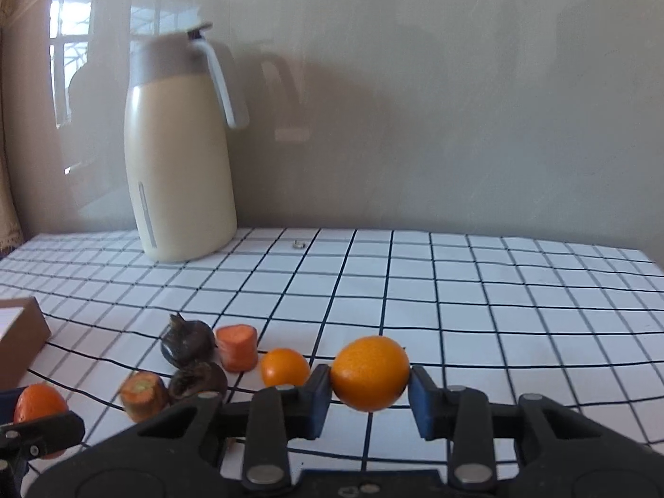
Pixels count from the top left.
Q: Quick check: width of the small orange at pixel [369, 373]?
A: approx. 3.2 cm
